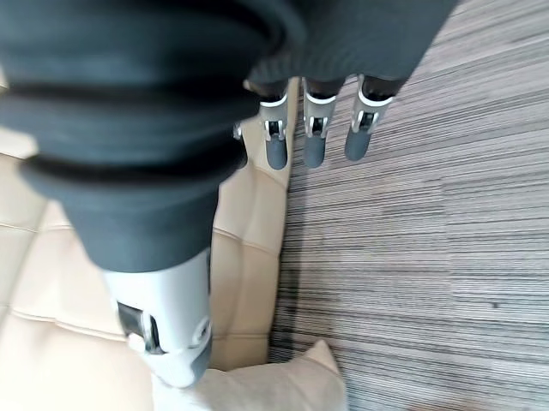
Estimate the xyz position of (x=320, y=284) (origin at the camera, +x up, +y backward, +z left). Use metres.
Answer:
(-0.166, -0.671, -0.145)

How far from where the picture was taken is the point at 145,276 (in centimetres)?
6.9

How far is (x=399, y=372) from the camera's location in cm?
53.6

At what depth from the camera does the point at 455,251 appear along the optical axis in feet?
1.806

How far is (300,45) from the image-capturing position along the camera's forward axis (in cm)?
6.8

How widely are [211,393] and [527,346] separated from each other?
0.523 meters

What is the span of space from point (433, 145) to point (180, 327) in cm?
72.4

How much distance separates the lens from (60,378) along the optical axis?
1.511 feet

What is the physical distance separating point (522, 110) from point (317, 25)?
2.469 ft

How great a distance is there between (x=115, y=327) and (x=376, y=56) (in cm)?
49.5

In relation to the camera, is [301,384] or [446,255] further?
[446,255]

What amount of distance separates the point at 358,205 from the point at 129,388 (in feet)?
1.944

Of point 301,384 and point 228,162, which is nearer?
point 228,162

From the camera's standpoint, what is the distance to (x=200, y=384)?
33.6 centimetres

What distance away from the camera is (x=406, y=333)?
55.0cm

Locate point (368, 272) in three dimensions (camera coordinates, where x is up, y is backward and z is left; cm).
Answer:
(-12.6, -62.3, -24.3)

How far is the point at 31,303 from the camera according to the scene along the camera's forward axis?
1.979ft

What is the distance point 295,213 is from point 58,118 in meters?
0.737

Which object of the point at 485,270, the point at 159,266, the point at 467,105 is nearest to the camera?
the point at 159,266

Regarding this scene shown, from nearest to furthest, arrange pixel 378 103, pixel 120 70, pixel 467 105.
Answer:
pixel 120 70, pixel 378 103, pixel 467 105

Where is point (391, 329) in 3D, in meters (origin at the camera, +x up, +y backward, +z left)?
(-0.231, -0.566, -0.268)

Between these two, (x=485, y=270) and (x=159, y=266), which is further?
(x=485, y=270)

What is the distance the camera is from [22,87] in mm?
49
